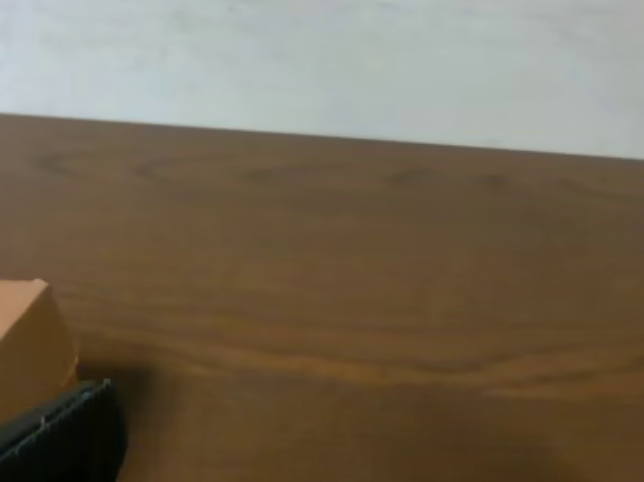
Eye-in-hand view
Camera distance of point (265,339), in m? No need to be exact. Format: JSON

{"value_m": 0.35}

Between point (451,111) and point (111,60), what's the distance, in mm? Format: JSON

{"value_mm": 348}

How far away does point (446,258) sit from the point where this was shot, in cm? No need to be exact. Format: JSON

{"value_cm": 43}

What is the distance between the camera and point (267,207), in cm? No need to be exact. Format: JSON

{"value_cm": 49}

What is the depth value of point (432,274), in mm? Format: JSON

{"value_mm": 409}

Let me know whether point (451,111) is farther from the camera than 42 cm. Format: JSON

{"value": true}

